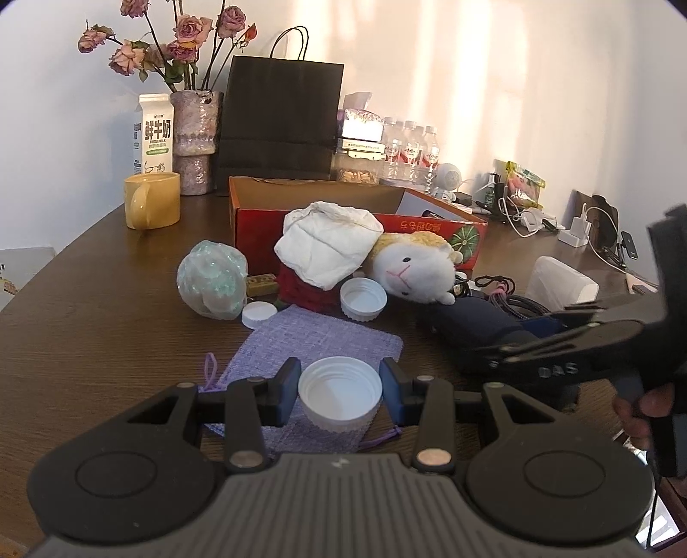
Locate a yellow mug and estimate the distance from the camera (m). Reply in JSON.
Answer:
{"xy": [151, 200], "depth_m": 0.404}

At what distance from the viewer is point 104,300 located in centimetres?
24.9

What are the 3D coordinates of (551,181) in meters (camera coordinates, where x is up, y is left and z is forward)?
(0.415, -0.826, 1.018)

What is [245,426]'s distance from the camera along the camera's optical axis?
71mm

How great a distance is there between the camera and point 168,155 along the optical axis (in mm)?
562

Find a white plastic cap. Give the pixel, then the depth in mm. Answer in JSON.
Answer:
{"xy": [340, 398], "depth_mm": 140}

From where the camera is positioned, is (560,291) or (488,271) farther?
(488,271)

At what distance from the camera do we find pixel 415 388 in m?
0.100

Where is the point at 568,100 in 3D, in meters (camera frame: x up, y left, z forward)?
(0.735, -0.896, 0.868)

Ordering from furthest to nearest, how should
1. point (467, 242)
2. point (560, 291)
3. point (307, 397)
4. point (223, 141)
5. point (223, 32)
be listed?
point (223, 141)
point (223, 32)
point (467, 242)
point (560, 291)
point (307, 397)

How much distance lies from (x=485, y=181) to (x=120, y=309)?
3.443 feet

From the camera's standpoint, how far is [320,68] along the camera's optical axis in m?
0.589

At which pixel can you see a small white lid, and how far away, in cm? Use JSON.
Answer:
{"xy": [259, 313], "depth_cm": 25.2}

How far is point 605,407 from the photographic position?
0.642 feet

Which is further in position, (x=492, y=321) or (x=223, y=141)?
(x=223, y=141)

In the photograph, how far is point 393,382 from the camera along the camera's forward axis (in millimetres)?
111

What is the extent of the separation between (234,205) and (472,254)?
318mm

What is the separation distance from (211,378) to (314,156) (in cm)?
60.3

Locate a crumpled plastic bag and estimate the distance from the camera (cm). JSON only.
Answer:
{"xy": [213, 286], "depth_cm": 23.0}

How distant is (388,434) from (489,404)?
0.342 feet

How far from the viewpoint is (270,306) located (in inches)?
10.39

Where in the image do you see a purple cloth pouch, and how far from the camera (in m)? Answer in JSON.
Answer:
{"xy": [318, 348], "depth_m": 0.212}
